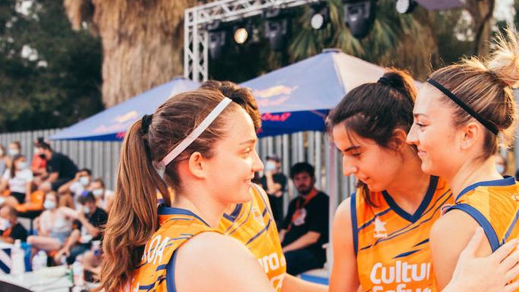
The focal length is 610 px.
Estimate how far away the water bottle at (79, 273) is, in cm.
432.8
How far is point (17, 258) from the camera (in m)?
5.652
